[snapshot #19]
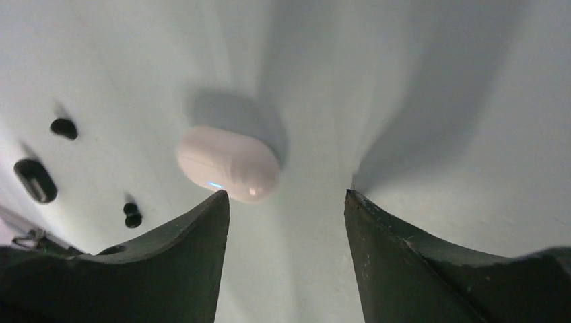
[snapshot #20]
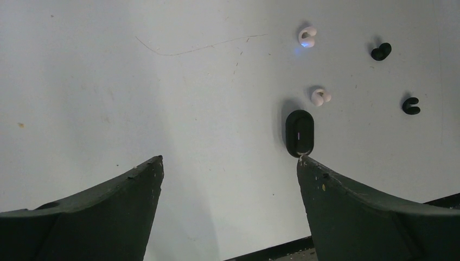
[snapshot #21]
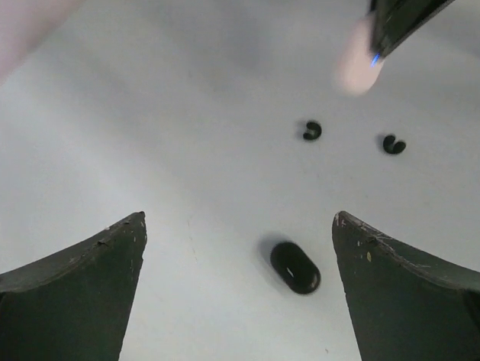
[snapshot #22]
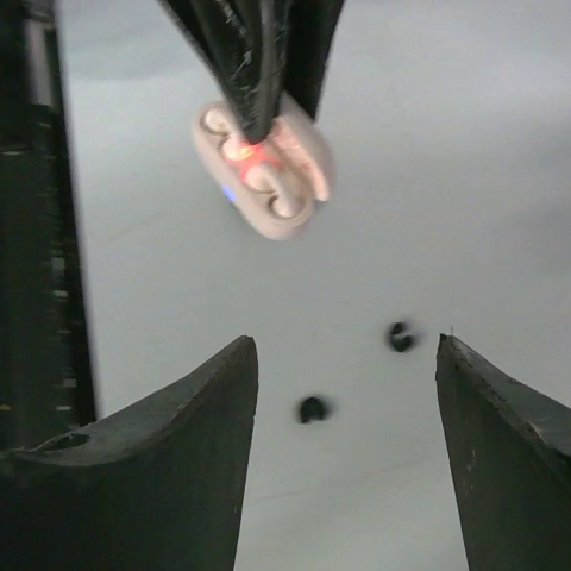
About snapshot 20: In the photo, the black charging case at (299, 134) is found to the right of the gripper.
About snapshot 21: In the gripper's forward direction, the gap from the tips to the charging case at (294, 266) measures 3.2 in.
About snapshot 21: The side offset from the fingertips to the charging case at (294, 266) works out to 2.4 in right.
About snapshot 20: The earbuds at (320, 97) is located 9.2 in from the end effector's fingertips.
